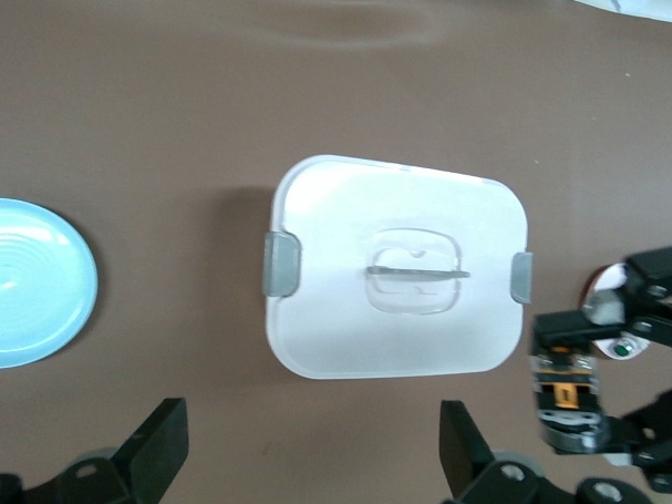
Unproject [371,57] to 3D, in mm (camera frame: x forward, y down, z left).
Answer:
(636, -287, -52)

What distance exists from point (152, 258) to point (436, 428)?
0.495 metres

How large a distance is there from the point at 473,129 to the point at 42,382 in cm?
69.4

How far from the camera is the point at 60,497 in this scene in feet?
0.315

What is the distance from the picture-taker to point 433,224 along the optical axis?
0.492 metres

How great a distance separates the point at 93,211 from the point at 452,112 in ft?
1.750

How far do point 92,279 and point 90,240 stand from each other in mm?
48

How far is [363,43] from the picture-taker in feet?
2.074

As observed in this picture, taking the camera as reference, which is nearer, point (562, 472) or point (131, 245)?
point (131, 245)

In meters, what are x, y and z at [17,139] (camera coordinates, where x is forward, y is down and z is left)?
(0.483, -0.127, 0.358)

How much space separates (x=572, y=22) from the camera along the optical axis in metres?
0.776

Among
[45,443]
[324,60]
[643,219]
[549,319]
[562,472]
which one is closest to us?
[549,319]

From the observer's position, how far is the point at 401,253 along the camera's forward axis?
1.570 feet

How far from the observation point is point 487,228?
51.7 cm

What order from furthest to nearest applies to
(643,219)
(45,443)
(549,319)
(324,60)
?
1. (643,219)
2. (324,60)
3. (45,443)
4. (549,319)

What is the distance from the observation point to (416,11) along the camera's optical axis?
66.4 centimetres

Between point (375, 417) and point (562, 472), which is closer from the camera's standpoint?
point (375, 417)

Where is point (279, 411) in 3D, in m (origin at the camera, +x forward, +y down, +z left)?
(0.586, 0.220, 0.078)

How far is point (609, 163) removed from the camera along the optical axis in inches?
31.85

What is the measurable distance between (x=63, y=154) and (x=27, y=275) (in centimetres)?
14.4

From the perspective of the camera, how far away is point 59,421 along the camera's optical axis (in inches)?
19.50

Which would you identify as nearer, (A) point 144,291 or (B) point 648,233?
(A) point 144,291

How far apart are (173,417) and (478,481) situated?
0.313 feet
